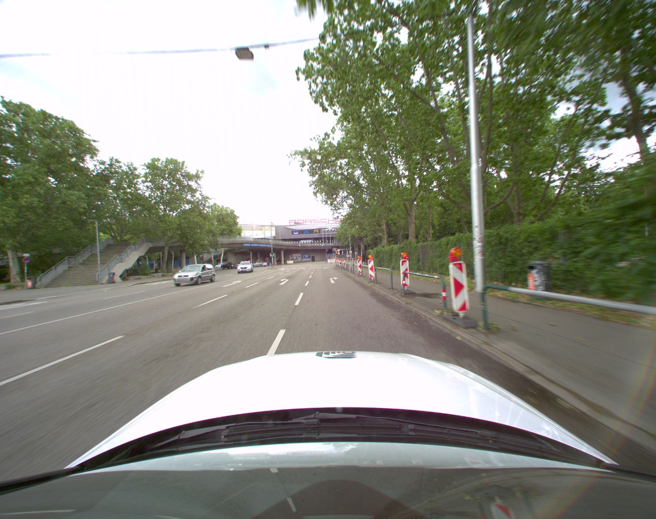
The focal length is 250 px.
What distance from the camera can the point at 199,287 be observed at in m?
15.6

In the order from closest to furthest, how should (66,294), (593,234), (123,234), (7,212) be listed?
(593,234) < (66,294) < (7,212) < (123,234)

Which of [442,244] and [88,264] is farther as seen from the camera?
[88,264]

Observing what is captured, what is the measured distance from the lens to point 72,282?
75.7 ft

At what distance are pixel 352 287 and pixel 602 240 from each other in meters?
8.87

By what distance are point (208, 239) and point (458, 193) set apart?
36.9m

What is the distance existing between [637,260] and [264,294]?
439 inches

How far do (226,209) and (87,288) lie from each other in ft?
201

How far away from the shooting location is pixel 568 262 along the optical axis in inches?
265

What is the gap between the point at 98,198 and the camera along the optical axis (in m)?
25.4

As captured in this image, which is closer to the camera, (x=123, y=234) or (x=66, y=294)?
(x=66, y=294)

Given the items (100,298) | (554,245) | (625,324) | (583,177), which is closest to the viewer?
(625,324)

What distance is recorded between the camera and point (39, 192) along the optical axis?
20182mm

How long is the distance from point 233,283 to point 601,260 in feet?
58.3

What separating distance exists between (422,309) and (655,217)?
4907 millimetres

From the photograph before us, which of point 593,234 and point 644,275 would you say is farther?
point 593,234

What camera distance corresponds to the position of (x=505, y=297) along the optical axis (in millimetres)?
7139

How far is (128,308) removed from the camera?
8.70 metres

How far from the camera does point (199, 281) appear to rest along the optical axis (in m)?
18.4

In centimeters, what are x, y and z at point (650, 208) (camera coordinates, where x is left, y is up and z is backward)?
(-651, 100, -502)

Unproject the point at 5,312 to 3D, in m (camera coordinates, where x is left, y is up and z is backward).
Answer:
(13.08, -2.13, -9.81)

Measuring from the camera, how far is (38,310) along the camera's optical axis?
9.79 meters

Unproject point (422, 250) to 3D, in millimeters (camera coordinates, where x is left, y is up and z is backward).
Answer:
(-6264, 493, -17109)
